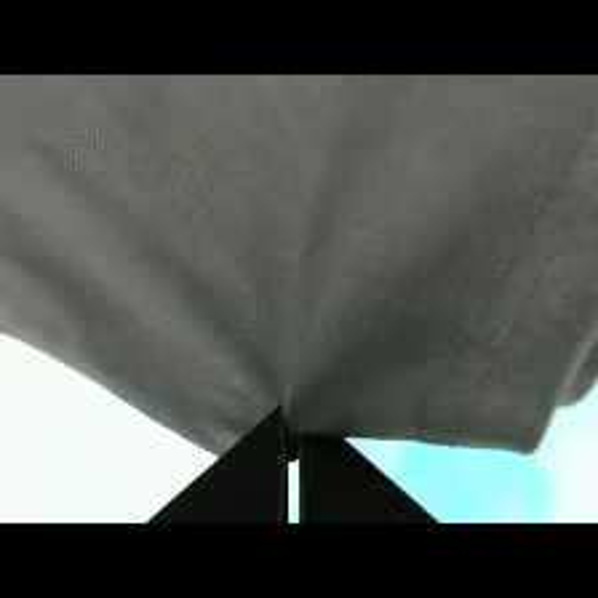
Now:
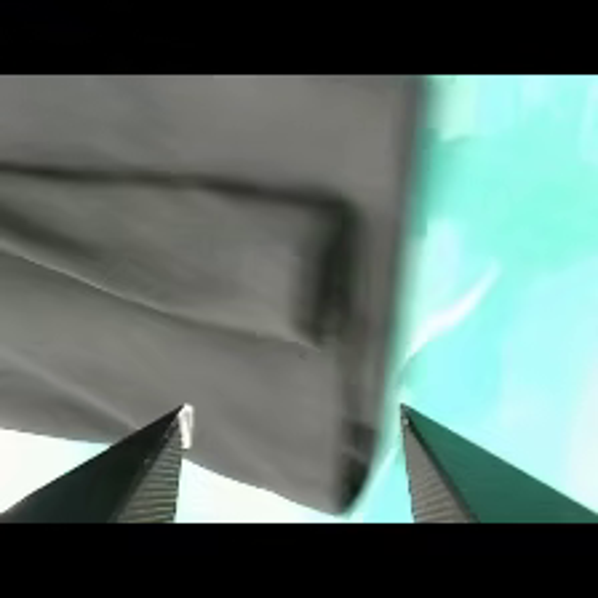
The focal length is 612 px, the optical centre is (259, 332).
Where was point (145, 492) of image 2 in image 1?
on the gripper
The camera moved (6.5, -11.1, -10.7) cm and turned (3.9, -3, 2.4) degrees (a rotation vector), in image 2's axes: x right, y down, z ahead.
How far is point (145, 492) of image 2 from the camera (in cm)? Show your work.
Same point in image 1: it moves with the camera, so can't triangulate
Depth by eye ≈ 13.1 cm
